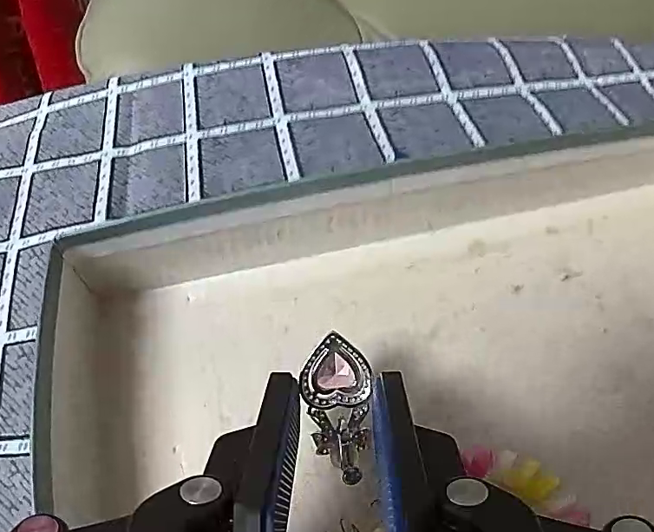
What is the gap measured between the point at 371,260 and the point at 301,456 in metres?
0.068

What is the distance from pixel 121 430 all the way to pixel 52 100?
0.186 meters

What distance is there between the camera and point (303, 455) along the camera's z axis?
0.139 metres

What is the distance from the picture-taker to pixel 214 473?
90mm

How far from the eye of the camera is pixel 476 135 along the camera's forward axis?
0.718ft

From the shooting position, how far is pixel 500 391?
0.146 metres

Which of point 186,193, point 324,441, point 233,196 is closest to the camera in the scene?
point 324,441

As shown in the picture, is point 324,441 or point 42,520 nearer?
point 42,520

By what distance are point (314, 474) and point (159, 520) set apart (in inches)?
2.72

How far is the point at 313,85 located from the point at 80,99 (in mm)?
119

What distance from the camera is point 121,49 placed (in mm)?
400

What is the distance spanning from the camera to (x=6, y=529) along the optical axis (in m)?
0.127

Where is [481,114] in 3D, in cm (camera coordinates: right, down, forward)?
(6.9, -6.7, 22.6)

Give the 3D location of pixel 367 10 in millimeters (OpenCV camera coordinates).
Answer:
(38, -242, 468)

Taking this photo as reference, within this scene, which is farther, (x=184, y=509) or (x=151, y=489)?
(x=151, y=489)

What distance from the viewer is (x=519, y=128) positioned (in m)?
0.221

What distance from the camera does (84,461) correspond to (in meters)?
0.127

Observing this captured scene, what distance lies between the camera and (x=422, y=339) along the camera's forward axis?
0.158 meters

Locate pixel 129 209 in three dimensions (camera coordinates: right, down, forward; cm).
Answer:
(-7.8, -2.2, 20.1)

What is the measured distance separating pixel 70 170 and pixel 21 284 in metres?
0.060

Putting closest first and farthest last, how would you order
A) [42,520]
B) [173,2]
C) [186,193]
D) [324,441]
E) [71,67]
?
1. [42,520]
2. [324,441]
3. [186,193]
4. [173,2]
5. [71,67]

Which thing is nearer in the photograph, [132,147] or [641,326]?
[641,326]
